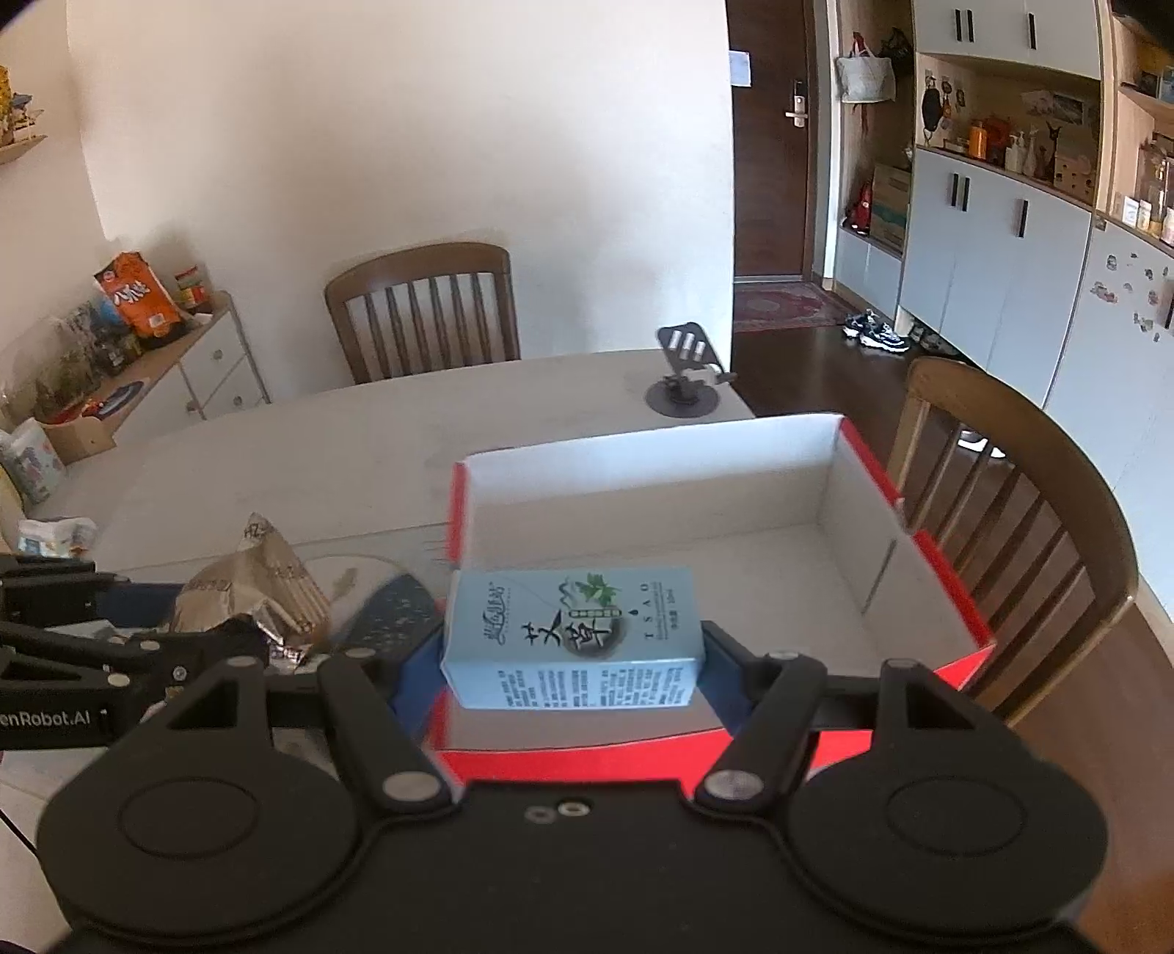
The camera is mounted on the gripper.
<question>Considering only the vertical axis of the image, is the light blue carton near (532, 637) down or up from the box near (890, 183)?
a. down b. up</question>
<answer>a. down</answer>
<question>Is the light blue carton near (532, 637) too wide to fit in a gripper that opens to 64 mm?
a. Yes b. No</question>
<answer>b. No</answer>
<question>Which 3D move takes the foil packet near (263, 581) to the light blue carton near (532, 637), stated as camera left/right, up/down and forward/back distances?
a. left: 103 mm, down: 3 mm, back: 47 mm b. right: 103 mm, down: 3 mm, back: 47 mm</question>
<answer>b. right: 103 mm, down: 3 mm, back: 47 mm</answer>
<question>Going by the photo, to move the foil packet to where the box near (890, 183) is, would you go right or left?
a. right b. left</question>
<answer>a. right</answer>
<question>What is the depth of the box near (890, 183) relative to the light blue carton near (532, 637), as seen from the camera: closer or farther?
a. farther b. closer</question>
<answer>a. farther</answer>
